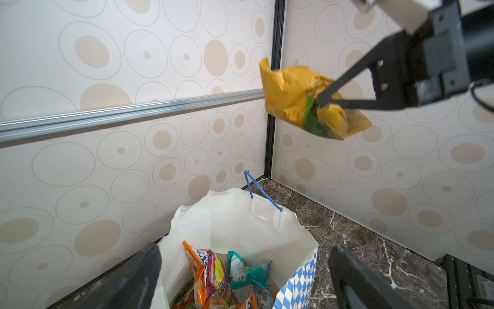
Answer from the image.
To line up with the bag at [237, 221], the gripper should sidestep left.
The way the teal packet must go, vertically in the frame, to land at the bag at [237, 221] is up.
